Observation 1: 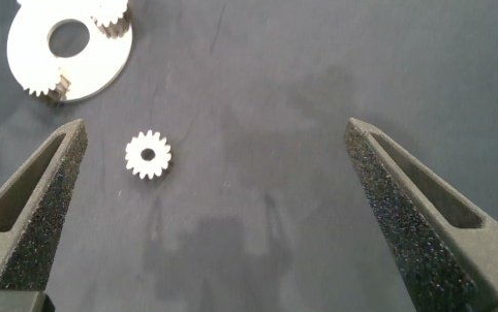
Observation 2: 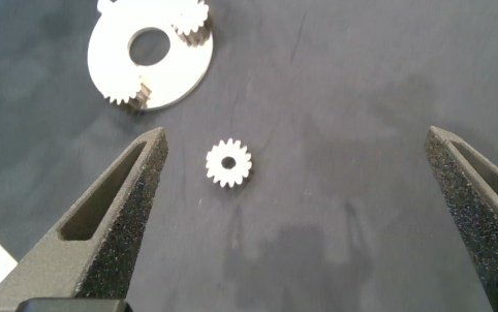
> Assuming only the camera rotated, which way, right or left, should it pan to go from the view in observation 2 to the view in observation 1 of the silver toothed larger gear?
Right.
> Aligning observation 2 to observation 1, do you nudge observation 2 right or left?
Left.
